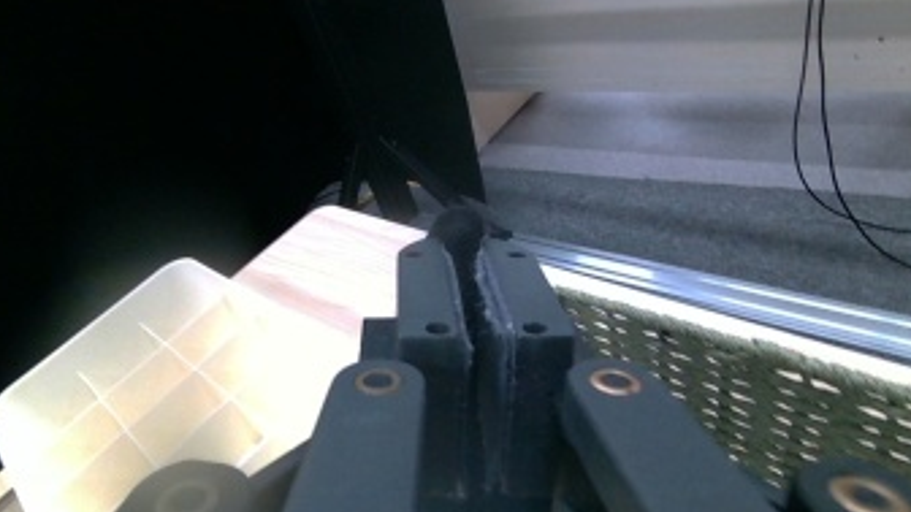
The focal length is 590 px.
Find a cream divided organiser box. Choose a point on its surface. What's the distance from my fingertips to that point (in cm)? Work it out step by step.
Where the fingertips would meet: at (455, 284), depth ≈ 11.2 cm
Cream divided organiser box: at (191, 380), depth ≈ 45.8 cm
Forward = object depth − fingertip depth = 45.8 − 11.2 = 34.6 cm
Right of the fingertips ≈ -17.8 cm
Down from the fingertips ≈ 9.6 cm
Straight-line distance = √(forward² + right² + down²) = √(34.6² + (-17.8)² + 9.6²) = 40.1 cm
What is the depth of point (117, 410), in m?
0.467
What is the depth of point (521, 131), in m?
1.967
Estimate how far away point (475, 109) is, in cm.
191.6
